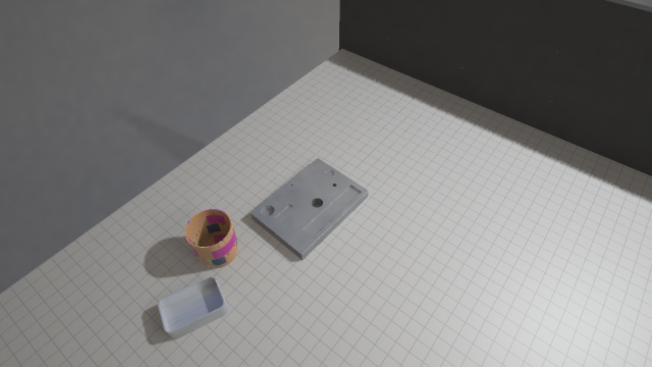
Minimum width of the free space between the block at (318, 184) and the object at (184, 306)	13.0 centimetres
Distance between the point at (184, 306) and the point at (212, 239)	13.2 centimetres
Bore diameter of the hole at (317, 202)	2.3 centimetres
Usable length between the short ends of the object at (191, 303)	9.3 centimetres
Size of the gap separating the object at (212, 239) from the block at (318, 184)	5.0 centimetres
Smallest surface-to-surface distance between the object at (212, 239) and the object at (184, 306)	2.7 centimetres
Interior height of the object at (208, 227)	7.6 centimetres
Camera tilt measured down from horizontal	50°
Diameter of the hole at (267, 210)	2.6 centimetres
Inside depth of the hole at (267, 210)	1.1 centimetres
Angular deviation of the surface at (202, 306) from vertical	90°
